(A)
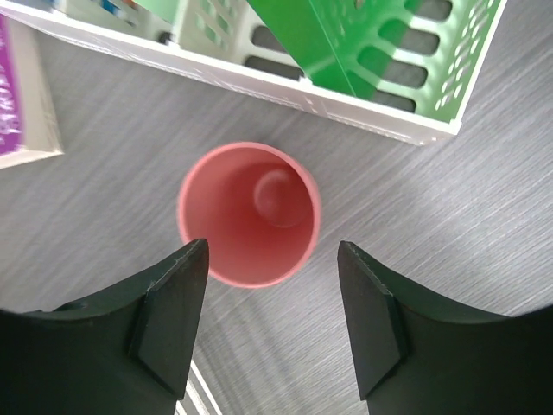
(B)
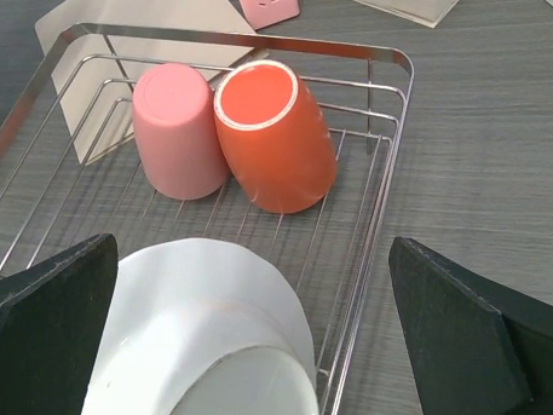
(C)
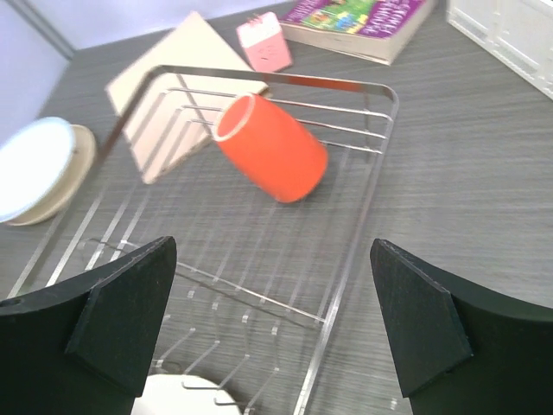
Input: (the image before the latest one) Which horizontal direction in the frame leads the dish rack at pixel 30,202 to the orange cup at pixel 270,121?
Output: right
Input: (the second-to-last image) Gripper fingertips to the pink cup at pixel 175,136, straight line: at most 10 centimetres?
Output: no
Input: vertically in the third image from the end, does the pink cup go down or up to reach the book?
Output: up
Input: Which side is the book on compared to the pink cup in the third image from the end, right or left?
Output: left
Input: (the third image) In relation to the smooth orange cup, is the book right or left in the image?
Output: right
